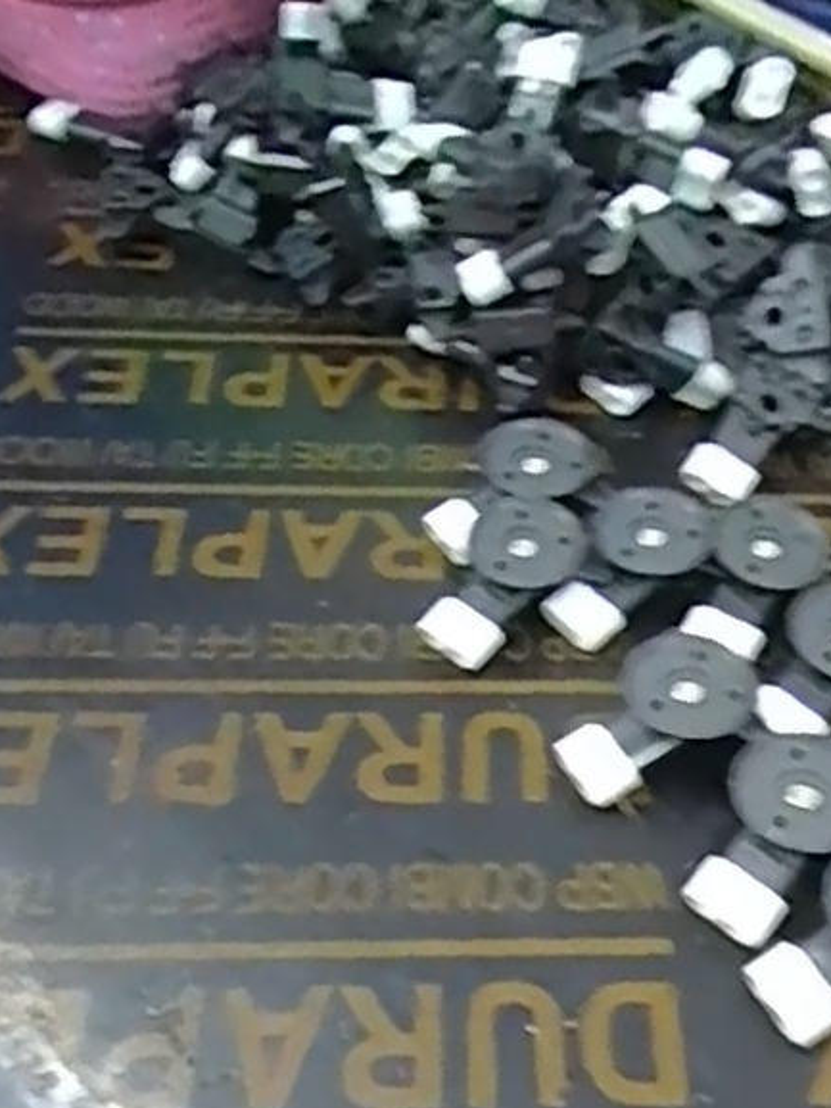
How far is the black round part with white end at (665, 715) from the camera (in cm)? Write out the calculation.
Edge pixels: (562, 771), (747, 661)
Actual span ≈ 7.3 cm
Span in the image = √((747 − 562)² + (771 − 661)²) = 215 px
Focal length ≈ 1210 px
Depth = focal length × actual span / span in the image = 1210 × 7.3 / 215 = 41.1 cm
